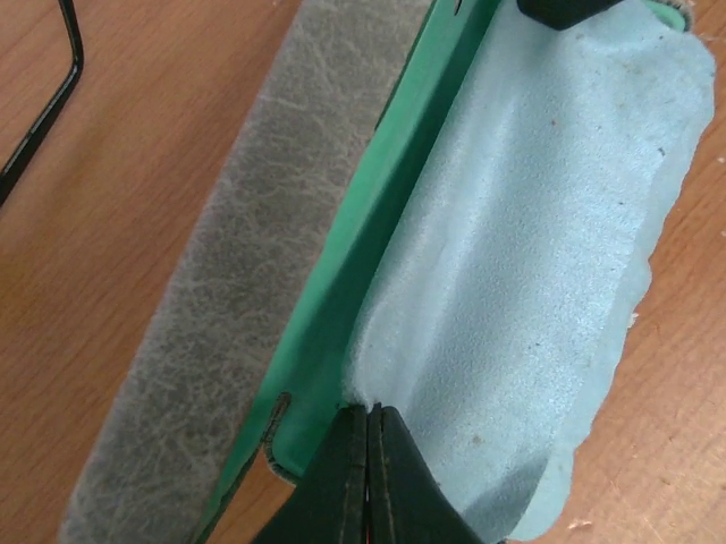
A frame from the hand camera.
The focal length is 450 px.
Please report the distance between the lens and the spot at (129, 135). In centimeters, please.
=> ~16.0 cm
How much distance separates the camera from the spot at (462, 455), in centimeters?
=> ~10.2 cm
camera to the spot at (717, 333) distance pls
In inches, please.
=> ~4.8 in
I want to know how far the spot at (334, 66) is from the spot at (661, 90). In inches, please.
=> ~3.8 in
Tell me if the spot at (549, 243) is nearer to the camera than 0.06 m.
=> no
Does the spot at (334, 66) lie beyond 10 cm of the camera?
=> no
